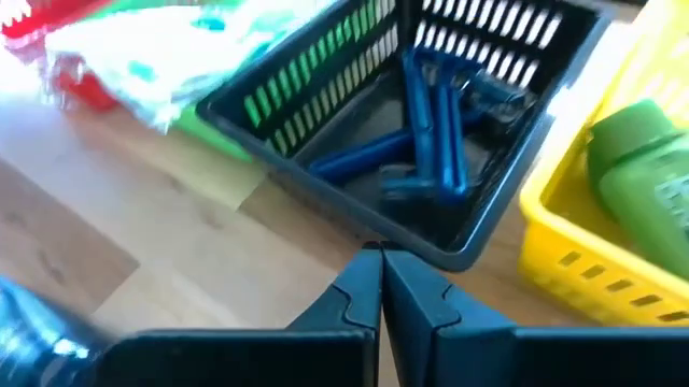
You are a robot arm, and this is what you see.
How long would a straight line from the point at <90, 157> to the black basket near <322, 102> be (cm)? 14.6 cm.
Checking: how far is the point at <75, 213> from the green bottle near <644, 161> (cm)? 25.7 cm.
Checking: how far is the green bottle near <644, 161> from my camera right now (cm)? 11.8 cm.
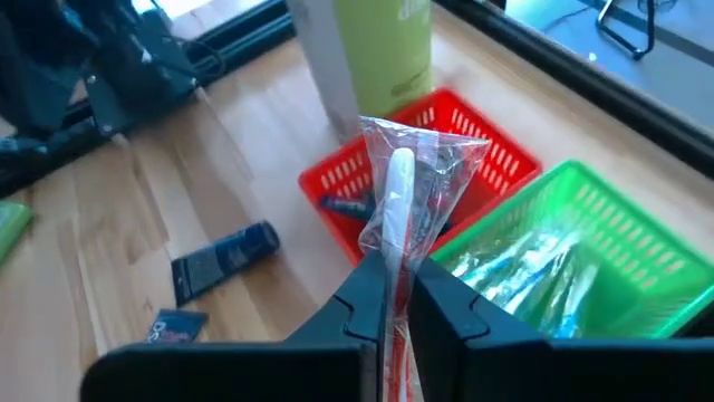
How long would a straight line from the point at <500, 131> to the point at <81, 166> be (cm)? 45.2 cm.
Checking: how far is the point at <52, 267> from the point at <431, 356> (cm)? 42.3 cm.
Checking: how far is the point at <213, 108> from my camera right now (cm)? 42.7 cm.
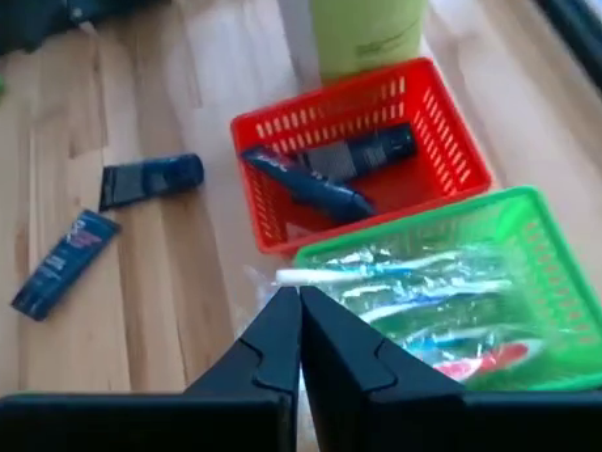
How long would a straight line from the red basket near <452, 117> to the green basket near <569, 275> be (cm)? 12.1 cm.
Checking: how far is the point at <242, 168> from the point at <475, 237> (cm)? 16.2 cm.
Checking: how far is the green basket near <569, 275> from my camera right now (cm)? 24.8 cm.
